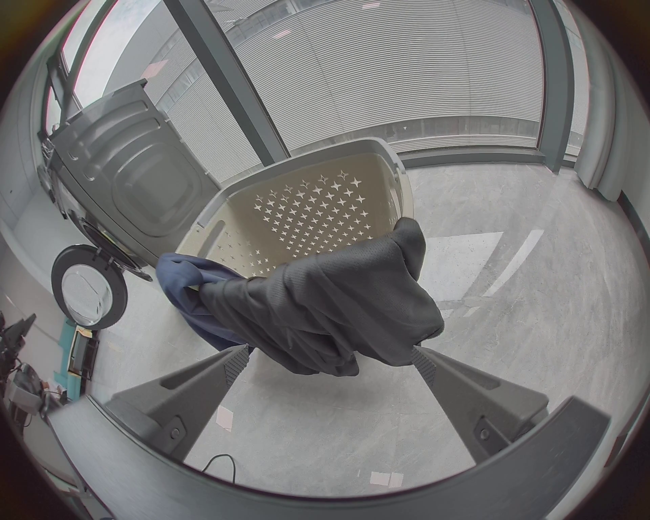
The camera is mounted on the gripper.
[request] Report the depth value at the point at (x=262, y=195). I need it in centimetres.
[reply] 37.5 cm
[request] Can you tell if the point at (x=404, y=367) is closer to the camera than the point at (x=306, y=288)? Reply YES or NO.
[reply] NO
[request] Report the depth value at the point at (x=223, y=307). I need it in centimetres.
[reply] 20.6 cm
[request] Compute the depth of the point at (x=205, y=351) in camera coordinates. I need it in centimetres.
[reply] 54.8 cm
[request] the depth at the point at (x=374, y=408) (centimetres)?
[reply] 30.5 cm
